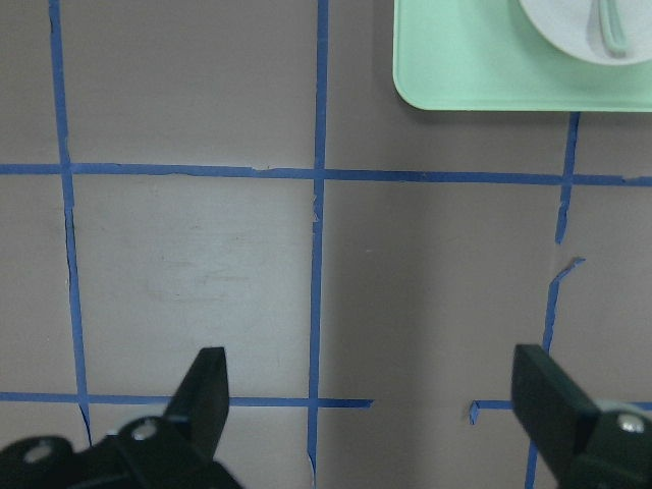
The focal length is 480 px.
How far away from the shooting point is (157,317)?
0.473m

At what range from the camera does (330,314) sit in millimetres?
474

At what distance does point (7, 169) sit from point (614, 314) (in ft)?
1.983

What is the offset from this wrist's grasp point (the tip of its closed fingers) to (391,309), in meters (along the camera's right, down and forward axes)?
(0.046, 0.028, 0.315)

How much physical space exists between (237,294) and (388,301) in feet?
0.488

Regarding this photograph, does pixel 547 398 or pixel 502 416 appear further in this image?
pixel 502 416

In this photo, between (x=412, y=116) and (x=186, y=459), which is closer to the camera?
(x=186, y=459)

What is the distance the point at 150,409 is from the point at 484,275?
36.4 cm

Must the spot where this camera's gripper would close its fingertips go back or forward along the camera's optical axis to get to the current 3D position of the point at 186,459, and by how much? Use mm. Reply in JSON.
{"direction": "back", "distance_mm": 73}

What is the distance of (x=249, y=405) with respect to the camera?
492mm

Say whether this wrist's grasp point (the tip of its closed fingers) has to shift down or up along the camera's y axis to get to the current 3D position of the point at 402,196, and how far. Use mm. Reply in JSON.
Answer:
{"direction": "up", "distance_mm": 83}

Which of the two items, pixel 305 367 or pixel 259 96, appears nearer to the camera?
pixel 259 96

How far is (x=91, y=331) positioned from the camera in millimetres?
475

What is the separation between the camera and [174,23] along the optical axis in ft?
1.378

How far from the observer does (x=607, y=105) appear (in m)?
0.435

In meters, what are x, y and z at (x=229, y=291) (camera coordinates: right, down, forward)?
(-0.103, 0.048, 0.468)

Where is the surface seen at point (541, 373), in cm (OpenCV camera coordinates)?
(5.4, 3.4, 12.4)

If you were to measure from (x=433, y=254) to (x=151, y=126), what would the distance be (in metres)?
0.291

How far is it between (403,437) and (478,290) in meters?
0.175

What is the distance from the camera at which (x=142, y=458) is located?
90 millimetres

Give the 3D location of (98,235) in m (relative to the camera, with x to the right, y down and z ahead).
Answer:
(-0.226, -0.006, 0.456)

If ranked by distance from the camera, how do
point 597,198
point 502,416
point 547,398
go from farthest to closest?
point 502,416, point 597,198, point 547,398

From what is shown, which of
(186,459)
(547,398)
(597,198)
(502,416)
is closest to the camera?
(186,459)

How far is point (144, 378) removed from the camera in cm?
48.5

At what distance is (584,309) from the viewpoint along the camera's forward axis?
1.563ft

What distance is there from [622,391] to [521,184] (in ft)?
0.813

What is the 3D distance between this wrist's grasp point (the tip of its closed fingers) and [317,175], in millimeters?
307
